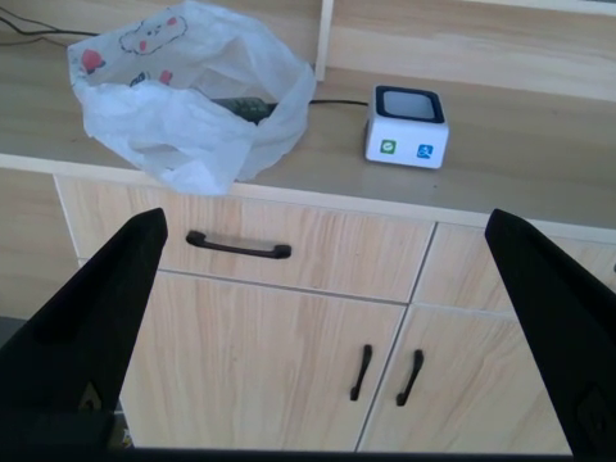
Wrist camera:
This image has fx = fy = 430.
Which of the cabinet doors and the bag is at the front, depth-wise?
bag
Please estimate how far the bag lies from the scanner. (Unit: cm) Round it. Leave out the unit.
25
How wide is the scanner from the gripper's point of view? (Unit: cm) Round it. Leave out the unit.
9
